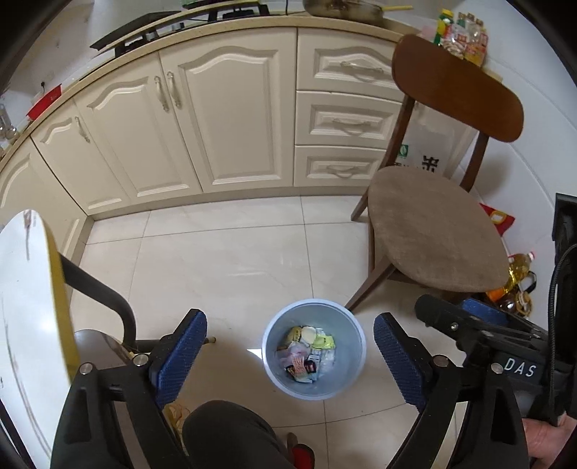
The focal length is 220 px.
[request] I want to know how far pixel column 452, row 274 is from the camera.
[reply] roughly 41.3 centimetres
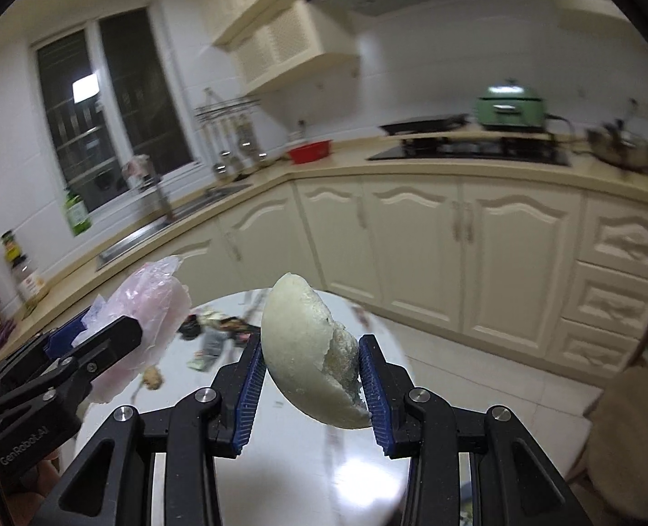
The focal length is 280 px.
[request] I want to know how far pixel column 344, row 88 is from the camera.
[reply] roughly 147.6 centimetres
